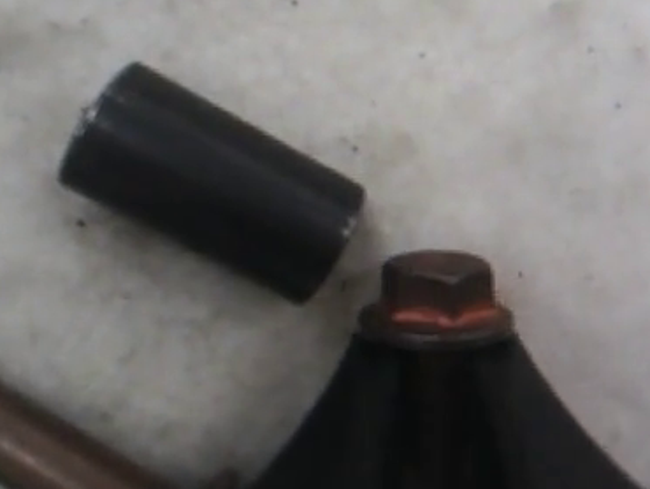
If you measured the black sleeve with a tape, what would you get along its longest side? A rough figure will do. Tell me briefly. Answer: Looks like 3 cm.
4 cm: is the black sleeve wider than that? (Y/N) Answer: N.
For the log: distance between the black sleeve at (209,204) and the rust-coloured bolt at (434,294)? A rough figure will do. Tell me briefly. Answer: About 3 cm, straight-line.
